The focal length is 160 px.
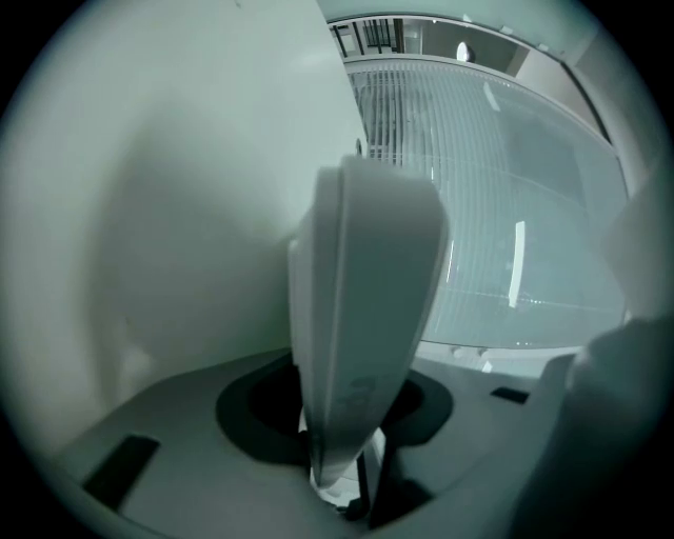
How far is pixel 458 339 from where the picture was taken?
0.36 metres

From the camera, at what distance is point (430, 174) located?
33.2 cm

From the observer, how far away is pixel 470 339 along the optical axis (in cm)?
34.9

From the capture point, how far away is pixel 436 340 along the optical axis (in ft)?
1.24

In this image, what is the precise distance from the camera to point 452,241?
1.118 ft
